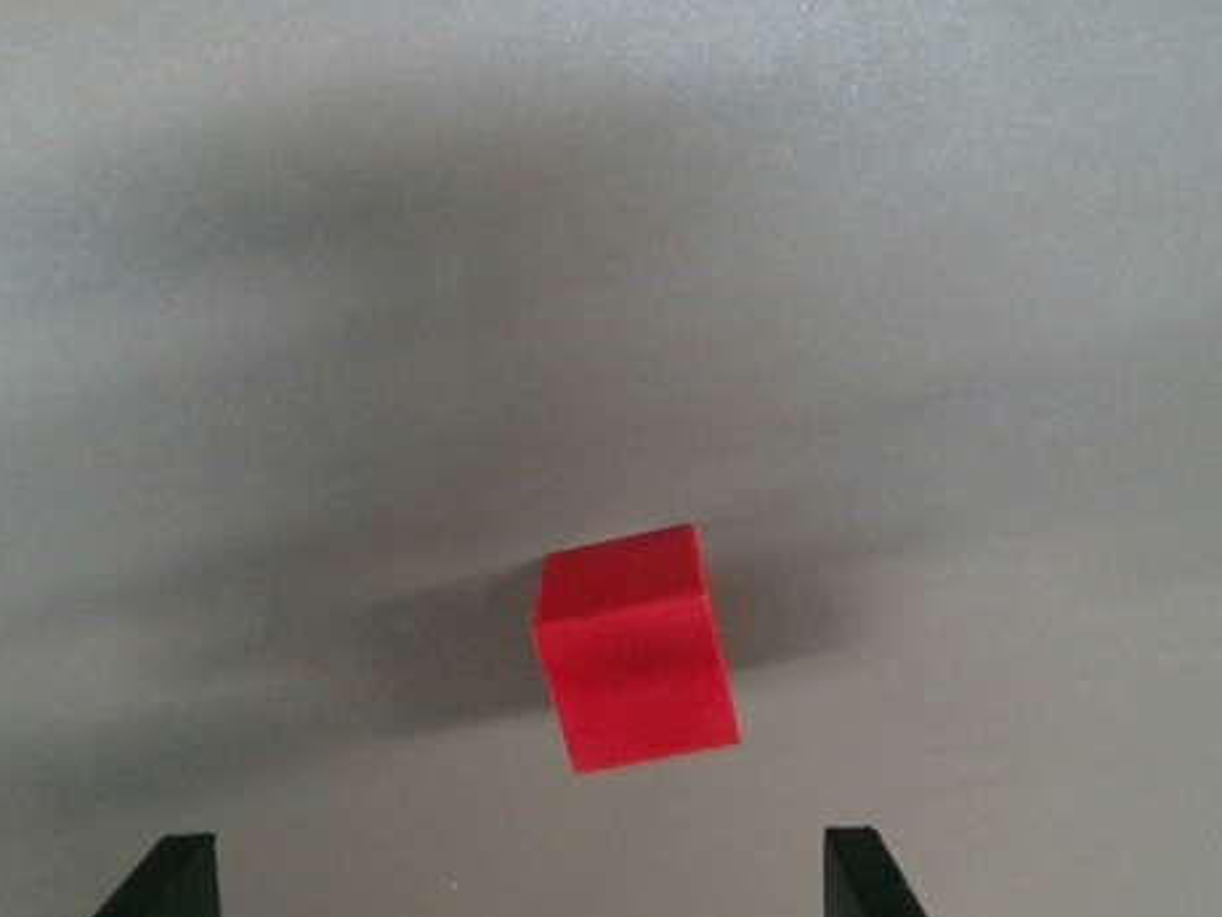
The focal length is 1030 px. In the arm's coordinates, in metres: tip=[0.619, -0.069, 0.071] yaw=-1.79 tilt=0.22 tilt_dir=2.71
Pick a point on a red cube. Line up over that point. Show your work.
Red cube: at (628, 641)
Going straight down, the gripper lands at: (545, 692)
Offset right in the picture ≈ 0.017 m
Offset up in the picture ≈ 0.011 m
Picture right, in the arm's axes = (cos(yaw), sin(yaw)) = (cos(-1.79), sin(-1.79)) = (-0.217, -0.976)
Picture up, in the arm's axes = (-sin(yaw), cos(yaw)) = (0.976, -0.217)
Move = offset right × picture right + offset up × picture up = 0.017 × (-0.217, -0.976) + 0.011 × (0.976, -0.217) = (0.007, -0.019) m
Target = tip + move = (0.619, -0.069) + (0.007, -0.019) = (0.626, -0.088) m
Length of the move = √(0.007² + (-0.019)²) = 0.02025 m
Lined up before moving (within 0.02 m)? 0.02025 ≥ 0.02, so no
